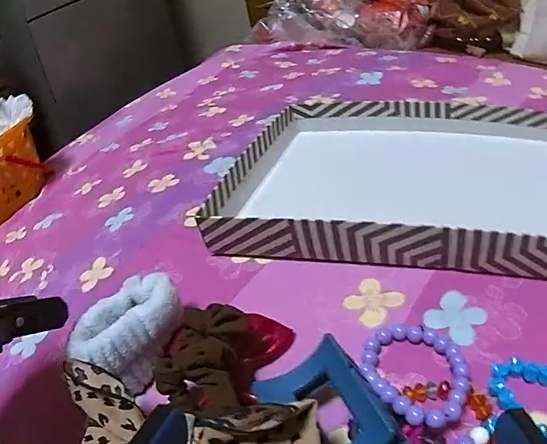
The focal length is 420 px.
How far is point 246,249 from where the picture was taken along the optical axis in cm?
31.4

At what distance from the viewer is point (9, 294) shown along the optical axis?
383 millimetres

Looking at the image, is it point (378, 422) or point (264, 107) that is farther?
point (264, 107)

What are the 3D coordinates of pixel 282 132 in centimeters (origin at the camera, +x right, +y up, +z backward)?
(0.8, 9.9, -45.4)

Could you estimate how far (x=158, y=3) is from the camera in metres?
1.381

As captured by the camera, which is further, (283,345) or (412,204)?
(412,204)

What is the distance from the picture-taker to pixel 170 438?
95 mm

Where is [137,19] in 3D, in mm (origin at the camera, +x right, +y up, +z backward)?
(-511, 752, -1340)

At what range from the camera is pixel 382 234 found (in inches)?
10.21

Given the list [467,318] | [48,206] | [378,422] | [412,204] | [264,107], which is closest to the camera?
[378,422]

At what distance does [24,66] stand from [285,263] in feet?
4.400

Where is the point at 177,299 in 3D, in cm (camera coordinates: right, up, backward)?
(-6.1, -4.6, -25.2)

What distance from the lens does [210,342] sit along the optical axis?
211 millimetres

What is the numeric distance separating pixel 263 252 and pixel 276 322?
72mm

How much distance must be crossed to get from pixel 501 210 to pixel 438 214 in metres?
0.053

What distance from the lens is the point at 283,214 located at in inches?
14.08

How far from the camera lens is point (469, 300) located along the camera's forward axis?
23.5cm

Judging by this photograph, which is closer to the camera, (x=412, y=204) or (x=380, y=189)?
(x=412, y=204)

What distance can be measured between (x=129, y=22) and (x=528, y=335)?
1.529 m

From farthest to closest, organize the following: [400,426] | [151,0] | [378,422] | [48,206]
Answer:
1. [151,0]
2. [48,206]
3. [400,426]
4. [378,422]

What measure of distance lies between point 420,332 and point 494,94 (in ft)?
1.444

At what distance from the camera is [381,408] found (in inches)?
6.18

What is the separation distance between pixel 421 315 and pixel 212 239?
6.59 inches
